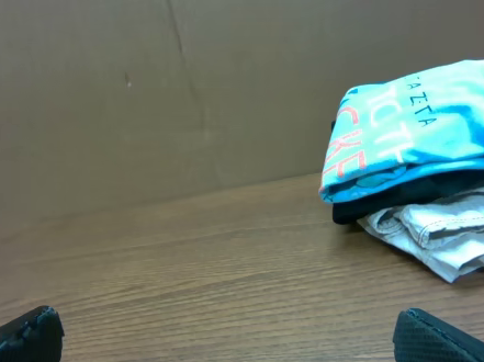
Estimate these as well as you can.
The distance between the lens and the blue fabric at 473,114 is 31 centimeters.
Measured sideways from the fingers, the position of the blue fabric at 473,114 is 22 centimeters to the right.
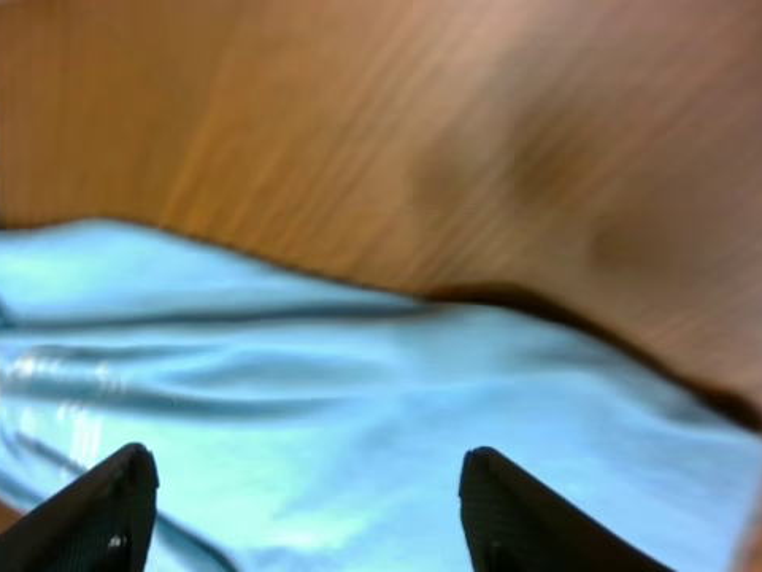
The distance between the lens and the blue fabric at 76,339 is 30 centimeters.
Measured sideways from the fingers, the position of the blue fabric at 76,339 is 14 centimeters to the left.
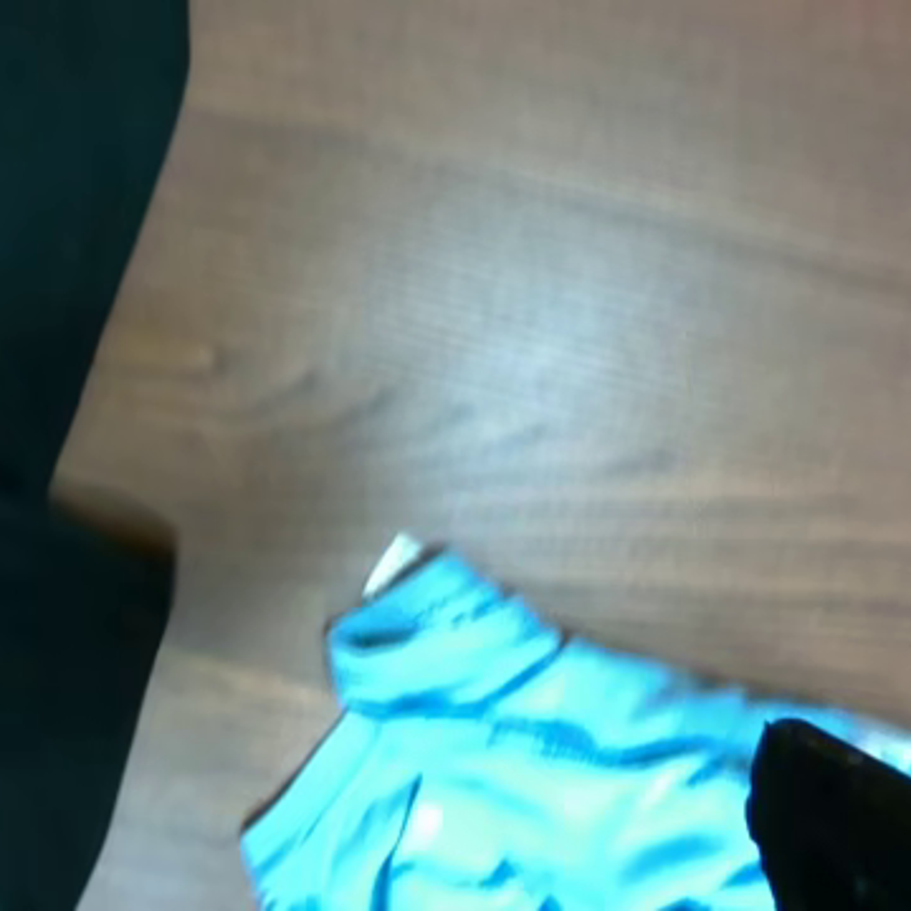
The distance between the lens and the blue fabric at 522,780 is 34 centimeters.
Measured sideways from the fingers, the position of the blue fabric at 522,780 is 7 centimeters to the right.
